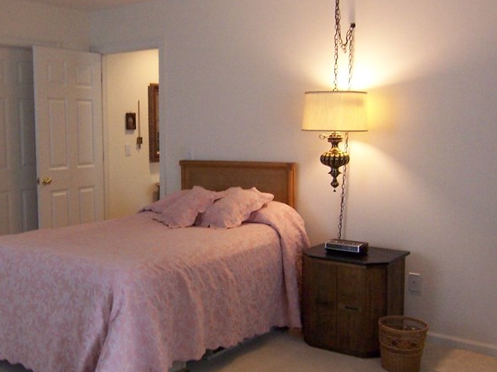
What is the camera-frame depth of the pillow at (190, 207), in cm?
432.4
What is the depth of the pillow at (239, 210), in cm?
411.9
